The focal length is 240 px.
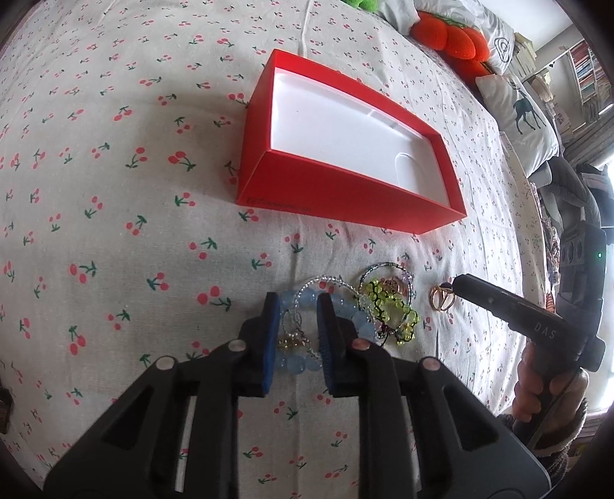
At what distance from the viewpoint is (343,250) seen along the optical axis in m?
0.161

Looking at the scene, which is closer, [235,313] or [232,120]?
[235,313]

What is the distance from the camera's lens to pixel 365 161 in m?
0.151

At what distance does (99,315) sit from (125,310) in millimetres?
17

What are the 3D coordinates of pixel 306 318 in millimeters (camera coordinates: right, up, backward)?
(6, -46, -139)

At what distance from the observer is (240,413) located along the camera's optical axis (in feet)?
0.342

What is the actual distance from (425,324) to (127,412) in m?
0.218

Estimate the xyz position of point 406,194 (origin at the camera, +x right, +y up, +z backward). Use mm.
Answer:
(66, 29, -130)

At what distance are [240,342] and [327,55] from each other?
0.303 m

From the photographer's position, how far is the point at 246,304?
12.7cm

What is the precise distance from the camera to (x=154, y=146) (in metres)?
0.120

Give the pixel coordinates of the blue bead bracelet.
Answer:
(307, 330)

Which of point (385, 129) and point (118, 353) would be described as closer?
point (118, 353)

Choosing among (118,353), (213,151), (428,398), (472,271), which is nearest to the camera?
(428,398)

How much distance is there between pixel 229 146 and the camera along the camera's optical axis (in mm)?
144

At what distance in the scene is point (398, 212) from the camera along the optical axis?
156mm

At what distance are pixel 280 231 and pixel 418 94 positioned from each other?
1.186ft

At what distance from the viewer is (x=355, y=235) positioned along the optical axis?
0.170m
